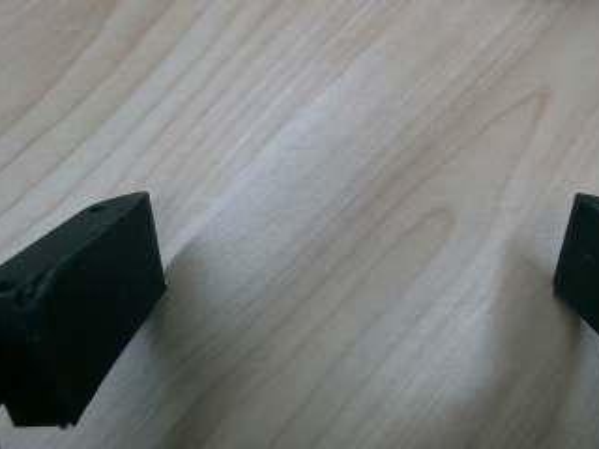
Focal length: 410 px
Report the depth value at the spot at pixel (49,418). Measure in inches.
Approximately 2.4 inches
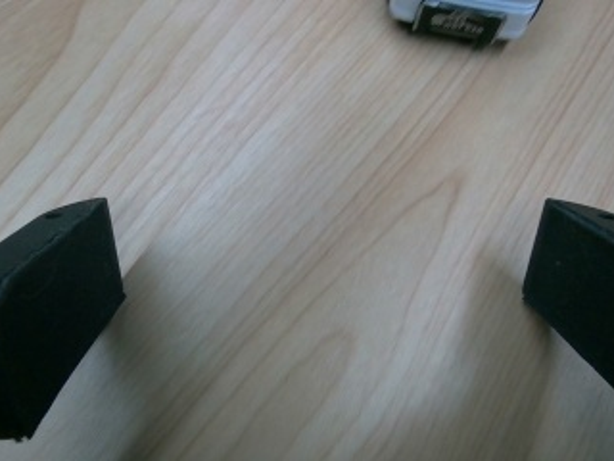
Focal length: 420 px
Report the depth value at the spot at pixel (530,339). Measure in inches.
Approximately 3.7 inches
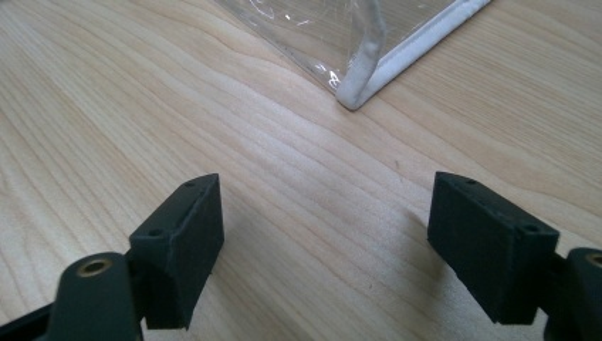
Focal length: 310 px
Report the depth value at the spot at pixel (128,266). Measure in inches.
Approximately 2.3 inches
